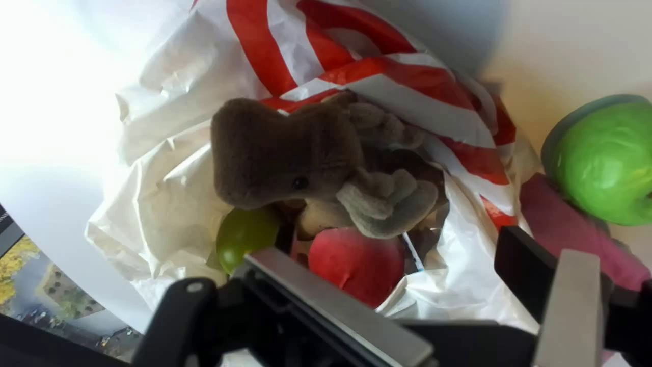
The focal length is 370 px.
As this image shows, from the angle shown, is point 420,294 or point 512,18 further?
point 420,294

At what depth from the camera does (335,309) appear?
3.44 inches

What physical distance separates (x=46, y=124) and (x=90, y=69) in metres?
0.076

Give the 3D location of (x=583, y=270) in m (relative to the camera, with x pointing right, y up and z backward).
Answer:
(0.077, -0.026, -0.112)

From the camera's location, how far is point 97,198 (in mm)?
361

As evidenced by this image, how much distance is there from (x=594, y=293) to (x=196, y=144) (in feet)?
0.777

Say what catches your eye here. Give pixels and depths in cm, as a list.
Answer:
- green apple (606, 163): 22.9 cm
- pear (244, 236): 28.9 cm
- brown moose (284, 152): 16.9 cm
- turnip plushie (356, 262): 27.0 cm

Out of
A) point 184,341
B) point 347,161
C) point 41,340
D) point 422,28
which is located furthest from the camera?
point 41,340

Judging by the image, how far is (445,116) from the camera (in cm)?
21.2

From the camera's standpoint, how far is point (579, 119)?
26.8 cm

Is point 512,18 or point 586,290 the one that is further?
point 512,18

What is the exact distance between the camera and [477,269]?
0.807 ft

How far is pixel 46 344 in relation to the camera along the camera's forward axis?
2.428ft

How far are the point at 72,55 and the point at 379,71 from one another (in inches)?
8.89

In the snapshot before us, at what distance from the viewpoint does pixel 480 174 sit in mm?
228

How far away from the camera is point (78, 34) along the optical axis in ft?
0.858

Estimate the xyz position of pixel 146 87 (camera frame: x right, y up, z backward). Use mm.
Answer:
(-108, 59, -224)

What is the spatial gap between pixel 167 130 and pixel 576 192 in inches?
10.77
